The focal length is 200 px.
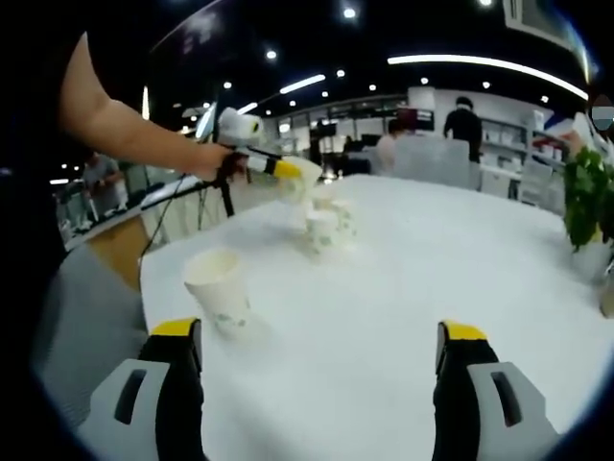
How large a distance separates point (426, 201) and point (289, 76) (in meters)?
4.53

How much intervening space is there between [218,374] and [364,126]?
5.51 metres

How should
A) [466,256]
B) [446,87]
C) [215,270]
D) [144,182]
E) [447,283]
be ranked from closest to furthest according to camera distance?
1. [215,270]
2. [447,283]
3. [466,256]
4. [446,87]
5. [144,182]

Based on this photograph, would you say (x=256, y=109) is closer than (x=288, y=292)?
No

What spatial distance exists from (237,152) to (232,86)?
478.7 cm

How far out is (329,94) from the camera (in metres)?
4.47

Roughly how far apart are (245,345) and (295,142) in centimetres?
551.8

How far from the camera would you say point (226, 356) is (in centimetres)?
18.9

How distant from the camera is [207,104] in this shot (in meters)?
3.84

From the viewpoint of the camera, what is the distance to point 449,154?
85.0 cm

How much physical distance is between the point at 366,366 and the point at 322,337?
0.209 feet

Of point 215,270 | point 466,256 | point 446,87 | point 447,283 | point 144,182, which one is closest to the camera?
point 215,270

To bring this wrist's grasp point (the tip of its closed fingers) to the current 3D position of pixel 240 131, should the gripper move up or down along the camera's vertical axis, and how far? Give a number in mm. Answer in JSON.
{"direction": "up", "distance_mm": 244}

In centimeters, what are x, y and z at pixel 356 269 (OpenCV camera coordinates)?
(6.8, 6.0, 33.6)

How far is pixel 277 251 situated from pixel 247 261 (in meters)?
0.07

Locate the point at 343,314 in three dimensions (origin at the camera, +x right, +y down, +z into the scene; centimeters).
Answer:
(3.6, 10.4, 24.7)

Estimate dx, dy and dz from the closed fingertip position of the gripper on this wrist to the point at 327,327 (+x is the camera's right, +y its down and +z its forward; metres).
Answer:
(0.003, 0.060, 0.101)

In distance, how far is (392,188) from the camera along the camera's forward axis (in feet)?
2.80

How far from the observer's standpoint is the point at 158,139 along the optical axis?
0.25 metres

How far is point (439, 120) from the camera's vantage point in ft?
11.69

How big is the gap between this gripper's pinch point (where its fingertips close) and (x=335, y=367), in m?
0.10

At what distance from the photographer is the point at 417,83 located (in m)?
3.43

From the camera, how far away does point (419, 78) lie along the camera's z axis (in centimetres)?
323.2

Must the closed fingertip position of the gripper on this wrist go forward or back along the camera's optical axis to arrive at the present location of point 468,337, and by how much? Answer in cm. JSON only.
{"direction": "back", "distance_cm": 5.8}

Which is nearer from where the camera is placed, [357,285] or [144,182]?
[357,285]

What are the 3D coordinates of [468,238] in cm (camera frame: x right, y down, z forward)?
(36.1, 1.2, 38.4)

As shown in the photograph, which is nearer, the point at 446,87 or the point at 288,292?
the point at 288,292
